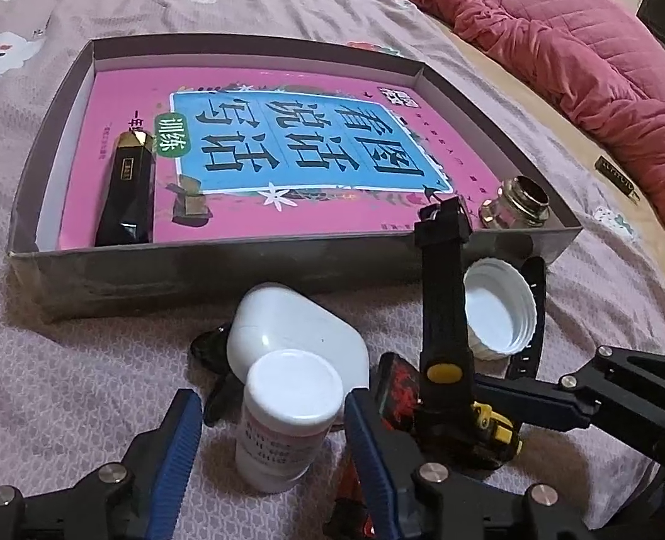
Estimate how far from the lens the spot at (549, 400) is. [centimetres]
12.6
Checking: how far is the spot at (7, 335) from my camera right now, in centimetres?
10.2
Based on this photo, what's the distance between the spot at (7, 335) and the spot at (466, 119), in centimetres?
34.3
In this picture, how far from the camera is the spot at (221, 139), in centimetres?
20.6
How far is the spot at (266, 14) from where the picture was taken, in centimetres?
39.7
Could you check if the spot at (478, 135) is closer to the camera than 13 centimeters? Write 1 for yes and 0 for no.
0
